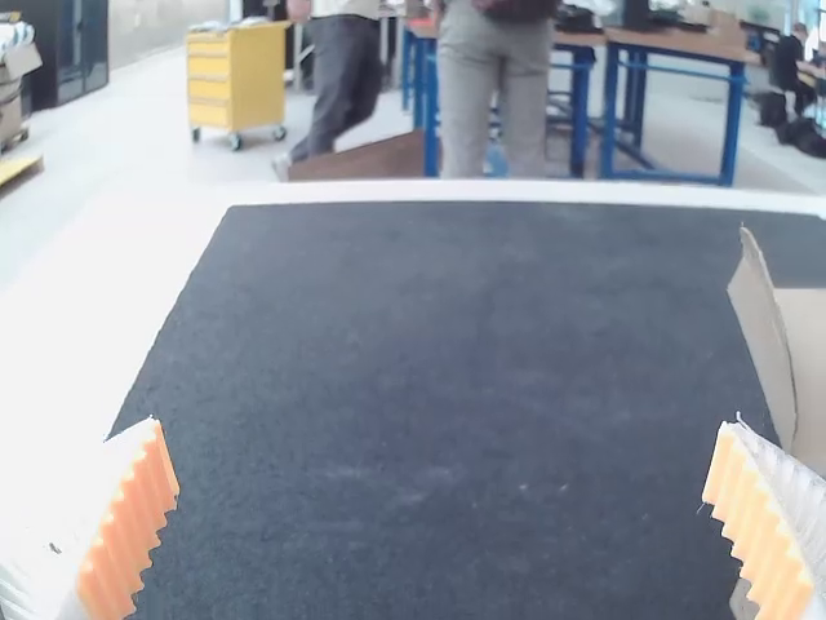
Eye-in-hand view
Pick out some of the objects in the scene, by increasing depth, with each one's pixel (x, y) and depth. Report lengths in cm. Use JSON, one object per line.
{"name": "blue workbench", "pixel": [614, 49], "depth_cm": 339.8}
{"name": "cardboard box", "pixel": [725, 25], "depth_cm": 343.0}
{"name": "yellow tool cabinet", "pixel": [235, 75], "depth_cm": 440.4}
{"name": "black backpack", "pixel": [789, 133], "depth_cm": 531.9}
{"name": "black backpack", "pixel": [772, 110], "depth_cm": 555.1}
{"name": "black cabinet", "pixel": [71, 35], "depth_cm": 597.0}

